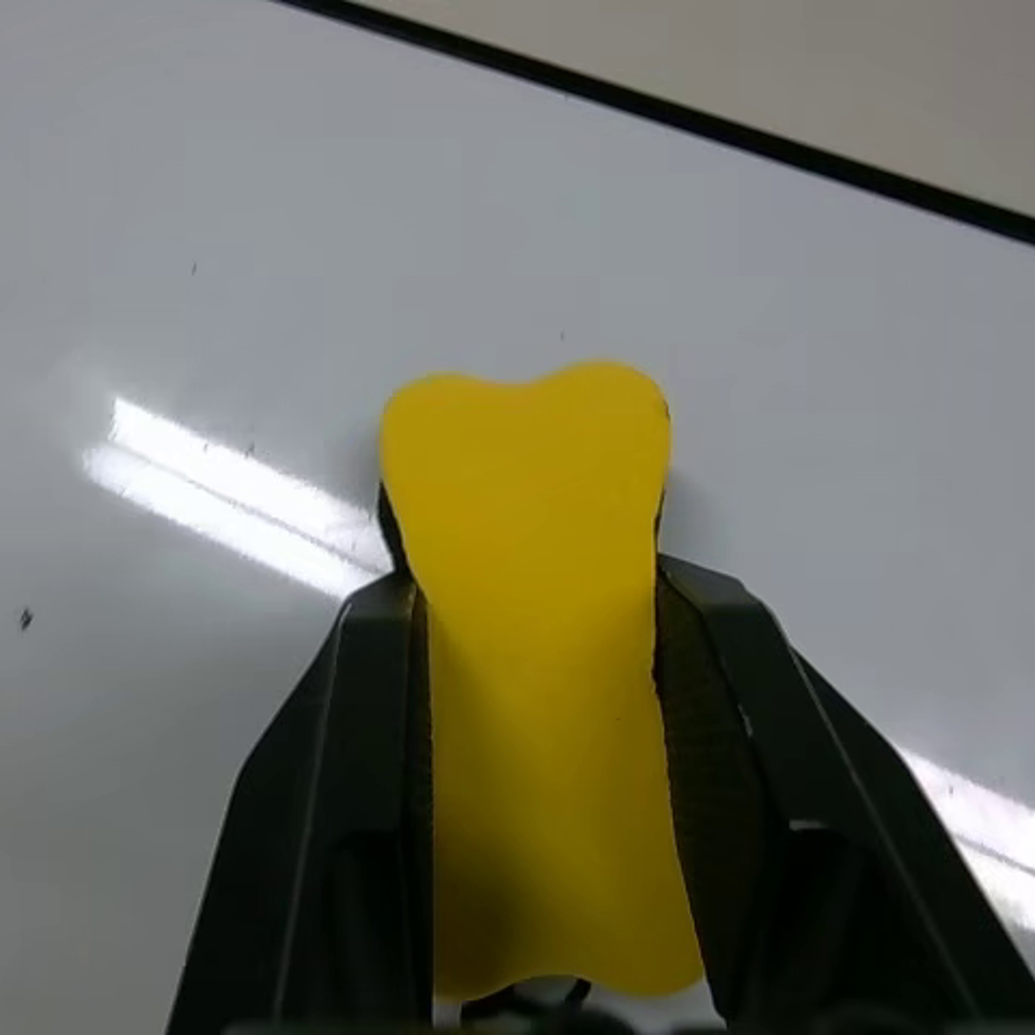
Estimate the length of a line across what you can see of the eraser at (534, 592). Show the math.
Real size: about 6.6 cm
Edge pixels: (522, 384), (557, 976)
Size in the image = sqrt((557 - 522)^2 + (976 - 384)^2) = 593 px
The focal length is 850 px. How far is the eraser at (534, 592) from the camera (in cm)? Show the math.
Distance = focal length * real size / size in the image = 850 * 6.6 / 593 = 9.5 cm
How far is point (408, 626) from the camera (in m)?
0.079
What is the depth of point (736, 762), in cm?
6.9
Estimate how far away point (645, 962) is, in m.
0.086
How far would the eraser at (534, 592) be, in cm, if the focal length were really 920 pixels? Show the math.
Distance = focal length * real size / size in the image = 920 * 6.6 / 593 = 10.2 cm
